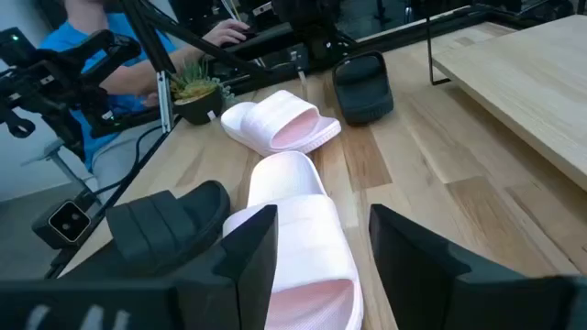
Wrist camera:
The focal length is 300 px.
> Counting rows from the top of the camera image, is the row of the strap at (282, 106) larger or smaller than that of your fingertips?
The row number is smaller for the strap at (282, 106).
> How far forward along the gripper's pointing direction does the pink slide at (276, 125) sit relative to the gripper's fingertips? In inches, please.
It's 11.9 in.
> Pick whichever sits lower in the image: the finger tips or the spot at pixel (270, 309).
In the image, the spot at pixel (270, 309) appears lower than the finger tips.
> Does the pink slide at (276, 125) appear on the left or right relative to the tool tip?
Hmm, left.
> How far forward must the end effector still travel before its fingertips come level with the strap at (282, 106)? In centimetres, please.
33.4 cm in the pointing direction.
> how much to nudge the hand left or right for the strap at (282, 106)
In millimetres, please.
Probably 36 mm to the left.
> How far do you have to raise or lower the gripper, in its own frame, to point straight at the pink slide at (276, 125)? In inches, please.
Go 1.4 in down.
